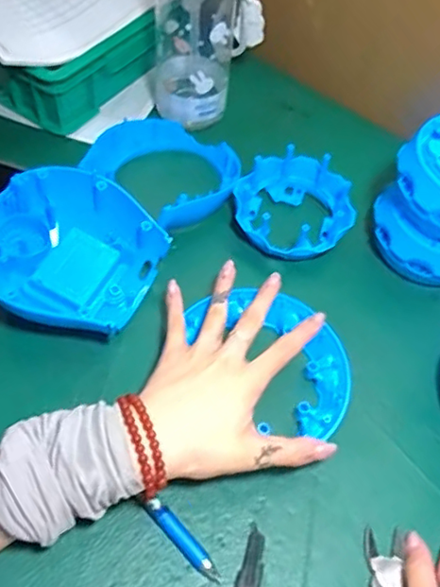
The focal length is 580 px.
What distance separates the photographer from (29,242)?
1.609 ft

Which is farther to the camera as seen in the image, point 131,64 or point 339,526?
point 131,64

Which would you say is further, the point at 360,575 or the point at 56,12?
the point at 56,12

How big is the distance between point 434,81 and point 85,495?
0.579 meters

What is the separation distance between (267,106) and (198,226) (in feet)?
0.673

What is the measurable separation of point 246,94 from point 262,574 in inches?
19.30

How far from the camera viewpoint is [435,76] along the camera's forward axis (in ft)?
2.132

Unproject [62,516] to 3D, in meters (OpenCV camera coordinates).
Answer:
(-0.089, 0.125, 0.340)

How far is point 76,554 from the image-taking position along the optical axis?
0.378 metres

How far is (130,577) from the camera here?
37.4 cm

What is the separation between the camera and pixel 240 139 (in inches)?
25.81

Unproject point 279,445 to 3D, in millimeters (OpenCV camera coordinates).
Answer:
(38, 96, 378)

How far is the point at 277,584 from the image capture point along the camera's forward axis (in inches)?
14.81

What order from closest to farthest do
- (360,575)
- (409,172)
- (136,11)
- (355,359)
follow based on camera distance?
(360,575), (409,172), (355,359), (136,11)

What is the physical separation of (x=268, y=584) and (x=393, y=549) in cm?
8.3

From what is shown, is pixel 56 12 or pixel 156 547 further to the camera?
pixel 56 12

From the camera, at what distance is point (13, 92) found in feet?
1.929

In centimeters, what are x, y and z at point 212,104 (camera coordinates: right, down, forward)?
(-0.7, -19.9, 59.2)

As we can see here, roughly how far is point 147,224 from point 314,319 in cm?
15.3

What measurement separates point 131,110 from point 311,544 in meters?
0.476

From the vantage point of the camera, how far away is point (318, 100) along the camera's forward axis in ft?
2.144

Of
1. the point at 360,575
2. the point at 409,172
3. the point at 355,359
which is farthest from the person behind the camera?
the point at 355,359

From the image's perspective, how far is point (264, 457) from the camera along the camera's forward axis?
1.222ft
